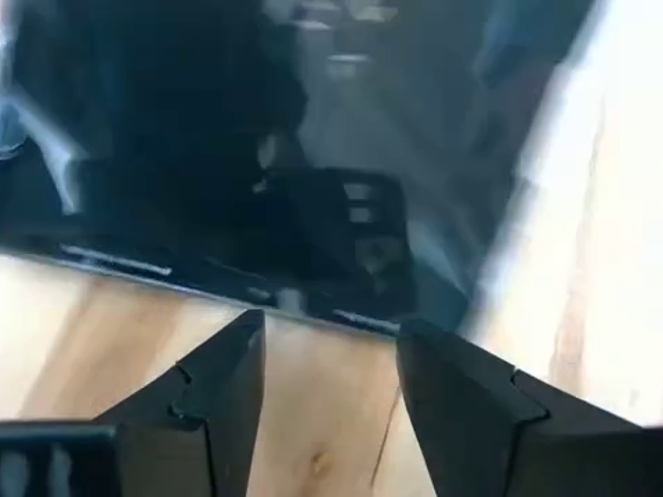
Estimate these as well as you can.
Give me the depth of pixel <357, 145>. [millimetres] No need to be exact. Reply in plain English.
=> Looking through the camera, pixel <357, 145> is about 136 mm away.
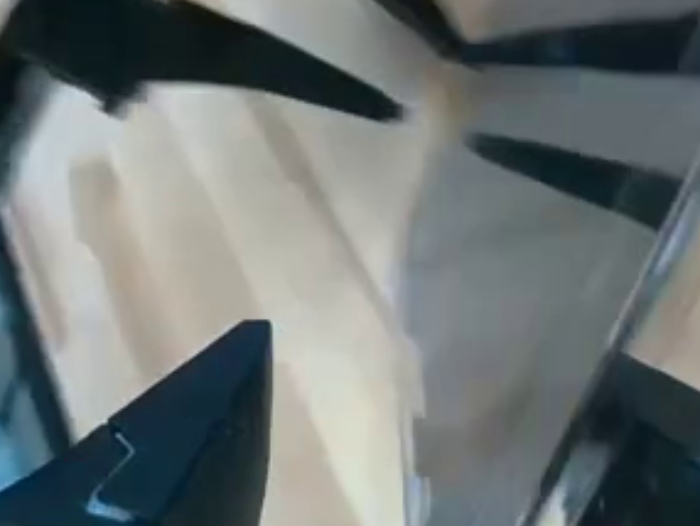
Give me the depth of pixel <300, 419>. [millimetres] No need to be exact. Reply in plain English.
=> Looking through the camera, pixel <300, 419> is about 246 mm away.
